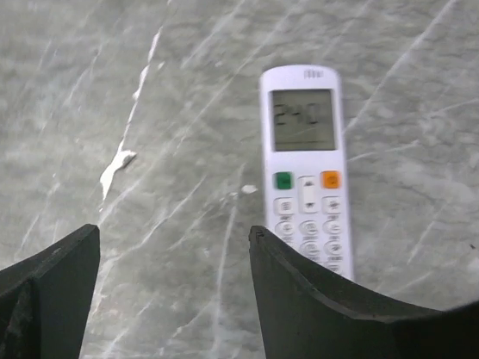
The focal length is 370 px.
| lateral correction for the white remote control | right |
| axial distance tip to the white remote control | 2 inches |
